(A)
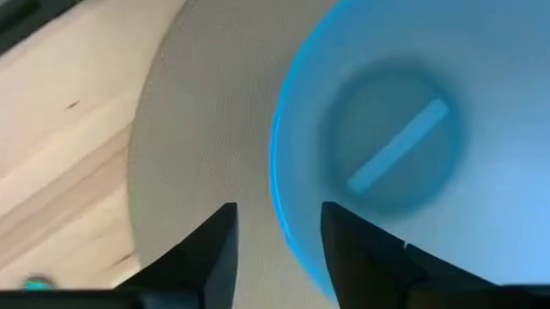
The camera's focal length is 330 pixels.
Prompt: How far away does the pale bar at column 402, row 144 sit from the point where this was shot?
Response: The pale bar at column 402, row 144 has a depth from the camera of 8.2 in.

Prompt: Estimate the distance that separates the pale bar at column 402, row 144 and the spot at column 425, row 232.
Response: The Euclidean distance from the pale bar at column 402, row 144 to the spot at column 425, row 232 measures 2.4 in.

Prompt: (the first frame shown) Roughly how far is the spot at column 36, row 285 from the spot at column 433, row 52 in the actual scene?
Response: From the spot at column 36, row 285 to the spot at column 433, row 52 it is 10.7 in.

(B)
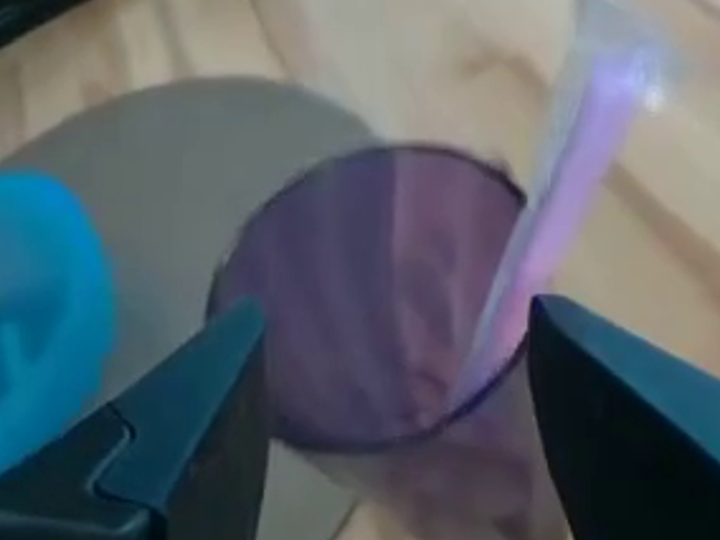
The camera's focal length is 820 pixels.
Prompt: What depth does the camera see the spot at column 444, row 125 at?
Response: Relative to the camera, the spot at column 444, row 125 sits at a depth of 17.5 in.

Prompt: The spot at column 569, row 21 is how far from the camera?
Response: The distance between the camera and the spot at column 569, row 21 comes out to 18.0 in.

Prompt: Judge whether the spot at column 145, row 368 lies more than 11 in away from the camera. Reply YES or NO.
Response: YES

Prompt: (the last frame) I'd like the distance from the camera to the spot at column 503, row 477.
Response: Along the camera's viewing axis, the spot at column 503, row 477 is 8.7 in out.

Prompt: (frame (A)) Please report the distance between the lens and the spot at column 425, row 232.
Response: The spot at column 425, row 232 lies at roughly 8.6 in from the camera.

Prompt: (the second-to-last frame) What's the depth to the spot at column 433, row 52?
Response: The spot at column 433, row 52 has a depth from the camera of 7.6 in.

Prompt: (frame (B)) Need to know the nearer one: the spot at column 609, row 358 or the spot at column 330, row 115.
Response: Comparing the spot at column 609, row 358 and the spot at column 330, row 115, the smaller distance from the camera belongs to the spot at column 609, row 358.

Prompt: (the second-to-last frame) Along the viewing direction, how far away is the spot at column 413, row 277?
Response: The depth of the spot at column 413, row 277 is 2.4 in.

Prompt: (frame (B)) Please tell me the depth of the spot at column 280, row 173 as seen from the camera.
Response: The depth of the spot at column 280, row 173 is 18.4 in.

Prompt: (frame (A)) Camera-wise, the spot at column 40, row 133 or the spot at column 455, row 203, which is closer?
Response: For the spot at column 40, row 133 versus the spot at column 455, row 203, closer to the camera is the spot at column 40, row 133.

